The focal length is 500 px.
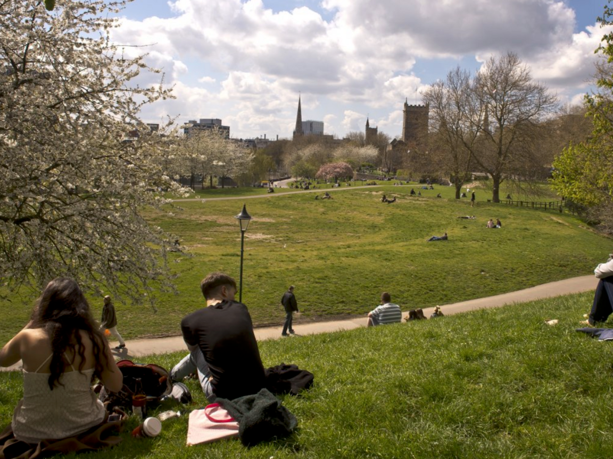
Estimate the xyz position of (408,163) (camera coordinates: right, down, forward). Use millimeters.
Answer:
(12990, -8353, 63178)

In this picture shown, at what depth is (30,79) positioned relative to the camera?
29.0ft

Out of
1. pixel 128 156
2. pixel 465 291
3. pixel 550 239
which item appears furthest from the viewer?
pixel 550 239

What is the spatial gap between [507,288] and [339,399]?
1854 centimetres

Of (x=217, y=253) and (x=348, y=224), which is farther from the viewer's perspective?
(x=348, y=224)

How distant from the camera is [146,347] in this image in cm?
1338

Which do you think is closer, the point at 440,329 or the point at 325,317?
the point at 440,329

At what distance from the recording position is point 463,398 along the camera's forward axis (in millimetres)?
4285

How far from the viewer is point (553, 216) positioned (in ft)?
142

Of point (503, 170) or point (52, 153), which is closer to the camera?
point (52, 153)

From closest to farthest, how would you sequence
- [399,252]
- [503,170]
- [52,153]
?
[52,153] < [399,252] < [503,170]

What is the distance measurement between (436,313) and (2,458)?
438 inches

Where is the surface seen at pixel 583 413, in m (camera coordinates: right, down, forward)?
(2.21, 1.47, 3.88)

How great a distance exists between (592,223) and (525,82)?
14.9 meters

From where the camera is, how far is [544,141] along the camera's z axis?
49.1 meters

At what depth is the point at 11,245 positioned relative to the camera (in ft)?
31.8

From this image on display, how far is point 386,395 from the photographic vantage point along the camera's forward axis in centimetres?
448

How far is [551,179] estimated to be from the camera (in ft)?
106

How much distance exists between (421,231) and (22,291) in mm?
24158

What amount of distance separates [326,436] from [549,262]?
81.1 feet

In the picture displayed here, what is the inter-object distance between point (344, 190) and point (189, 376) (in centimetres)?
5164

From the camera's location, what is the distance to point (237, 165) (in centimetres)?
7493

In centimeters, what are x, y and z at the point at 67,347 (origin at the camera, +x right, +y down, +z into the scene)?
(-183, 91, 398)
